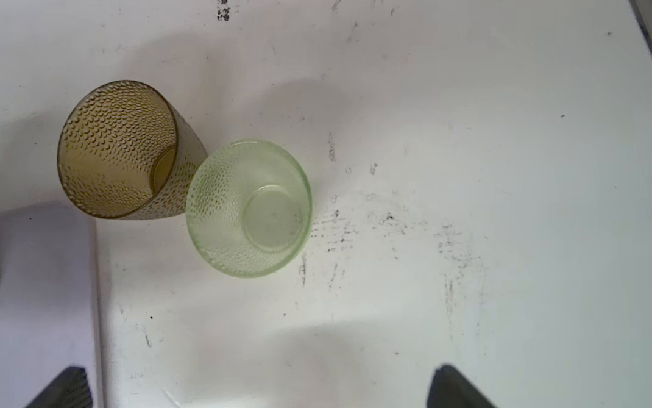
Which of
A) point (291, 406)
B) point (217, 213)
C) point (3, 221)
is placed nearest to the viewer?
point (217, 213)

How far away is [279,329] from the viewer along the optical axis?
0.298m

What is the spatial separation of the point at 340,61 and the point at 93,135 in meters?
0.187

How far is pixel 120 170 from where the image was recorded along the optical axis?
275 mm

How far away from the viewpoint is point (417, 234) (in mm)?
300

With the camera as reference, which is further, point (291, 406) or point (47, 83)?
point (47, 83)

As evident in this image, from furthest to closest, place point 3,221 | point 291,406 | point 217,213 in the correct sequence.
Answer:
point 3,221
point 291,406
point 217,213

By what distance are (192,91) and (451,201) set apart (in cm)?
21.2

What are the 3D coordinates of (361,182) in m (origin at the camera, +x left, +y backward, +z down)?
(-0.023, -0.306, -0.016)

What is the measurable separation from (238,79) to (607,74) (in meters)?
0.259

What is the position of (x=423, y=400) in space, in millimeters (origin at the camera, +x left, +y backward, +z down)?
(-58, -289, 113)

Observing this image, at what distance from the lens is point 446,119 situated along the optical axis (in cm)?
30.7

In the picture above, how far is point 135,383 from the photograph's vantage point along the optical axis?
29.9 centimetres

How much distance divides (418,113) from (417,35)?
0.058 metres

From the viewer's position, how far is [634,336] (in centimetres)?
28.7

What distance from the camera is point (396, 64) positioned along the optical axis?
313mm

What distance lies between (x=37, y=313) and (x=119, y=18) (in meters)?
0.243

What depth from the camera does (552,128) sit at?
0.990 ft

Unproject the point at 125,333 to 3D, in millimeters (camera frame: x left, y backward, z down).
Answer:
(153, -303, 91)

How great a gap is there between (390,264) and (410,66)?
0.137 metres

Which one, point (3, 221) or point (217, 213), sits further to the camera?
point (3, 221)

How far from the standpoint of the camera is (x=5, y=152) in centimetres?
32.5
